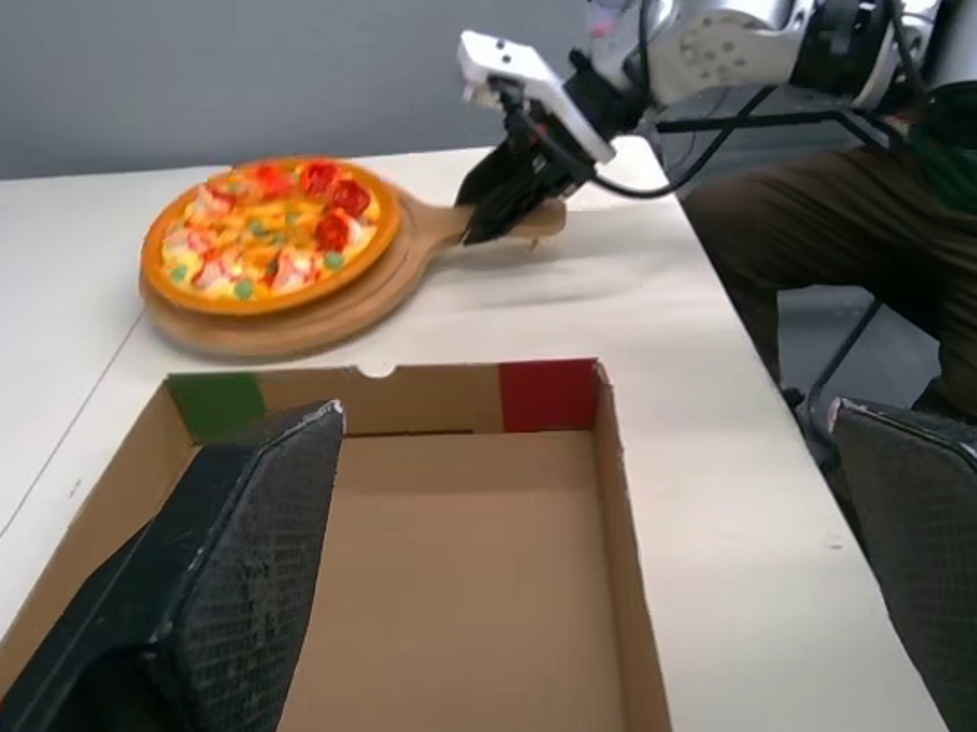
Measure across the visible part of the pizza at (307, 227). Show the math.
Actual size ≈ 14.9 cm
Edge pixels: (159, 246), (390, 217)
Apparent size = √((390 - 159)² + (246 - 217)²) = 233 px
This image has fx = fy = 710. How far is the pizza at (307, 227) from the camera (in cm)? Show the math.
Distance from the camera = focal length · actual size / apparent size = 710 · 14.9 / 233 = 45.4 cm
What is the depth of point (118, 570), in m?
0.06
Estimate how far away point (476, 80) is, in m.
0.40
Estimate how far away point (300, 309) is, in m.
0.41
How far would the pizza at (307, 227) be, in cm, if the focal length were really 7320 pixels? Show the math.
Distance from the camera = focal length · actual size / apparent size = 7320 · 14.9 / 233 = 468.1 cm
